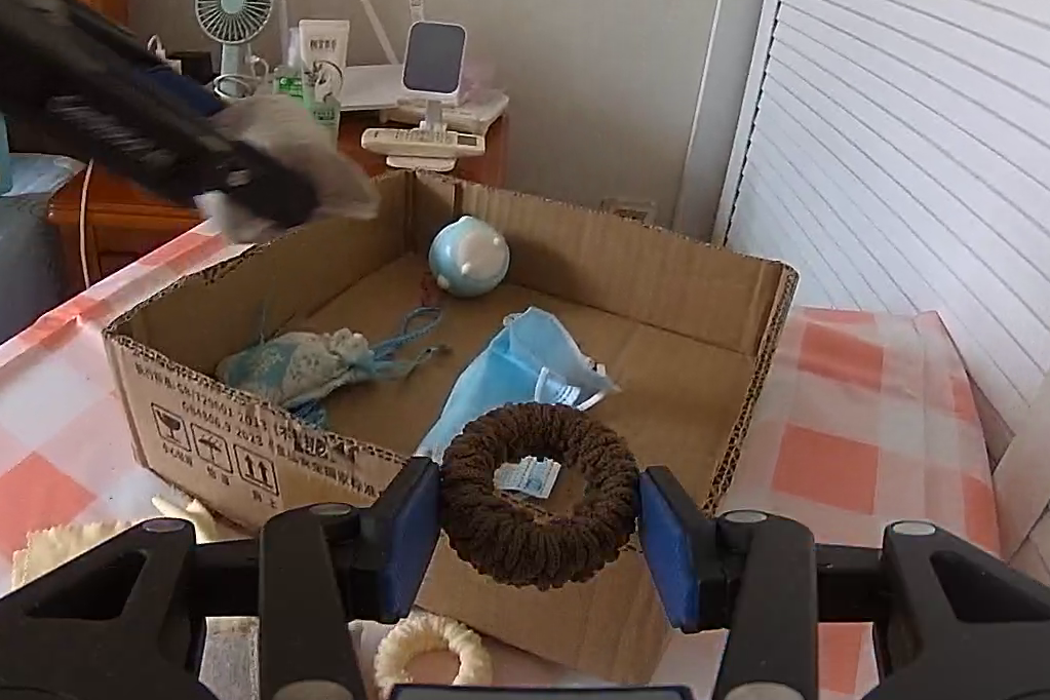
A grasp on the round blue toy requires a jaw opening of about 5 centimetres.
Of the two, the small green fan and the cream scrunchie, the one nearest the camera is the cream scrunchie.
Weighing the round blue toy against the pale blue drawstring bag for camera distance, the nearer is the pale blue drawstring bag.
